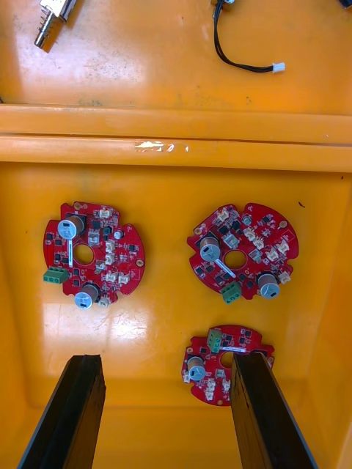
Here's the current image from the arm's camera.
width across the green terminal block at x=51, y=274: 19 mm
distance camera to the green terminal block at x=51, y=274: 247 mm
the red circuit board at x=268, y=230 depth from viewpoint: 237 mm
